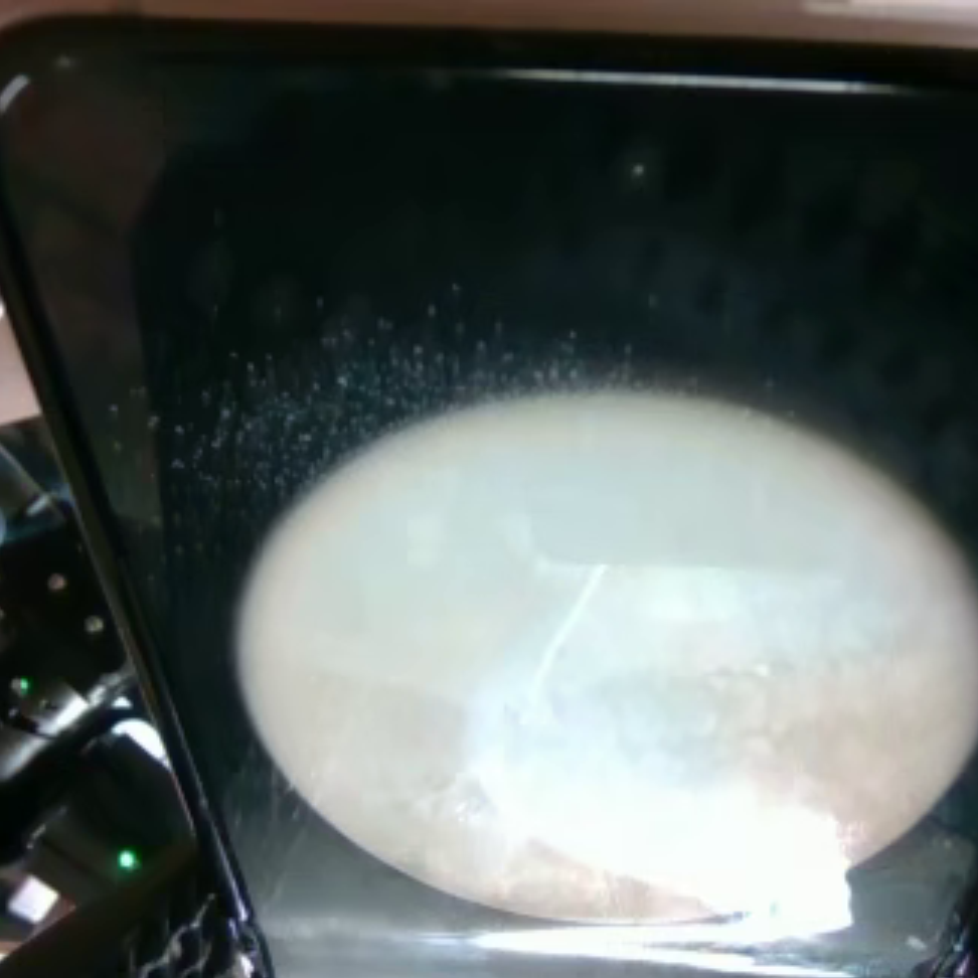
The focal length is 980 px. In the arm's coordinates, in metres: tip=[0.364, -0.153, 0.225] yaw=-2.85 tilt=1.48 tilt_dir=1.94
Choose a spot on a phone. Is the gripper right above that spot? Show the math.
Phone: pixel (638, 375)
Where the gripper would land: (599, 891)
Error right in the image ≈ 0.036 m
Error up in the image ≈ 0.016 m
Image right, in the arm's axes = (cos(yaw), sin(yaw)) = (cos(-2.85), sin(-2.85)) = (-0.958, -0.287)
Image up, in the arm's axes = (-sin(yaw), cos(yaw)) = (0.287, -0.958)
Move = error right * image right + error up * image up = 0.036 * (-0.958, -0.287) + 0.016 * (0.287, -0.958) = (-0.030, -0.026) m
Goal = tip + move = (0.364, -0.153) + (-0.030, -0.026) = (0.334, -0.179) m
Length of the move = sqrt((-0.030)^2 + (-0.026)^2) = 0.040 m
Lined up (within 0.02 m)? 0.040 >= 0.02, so no
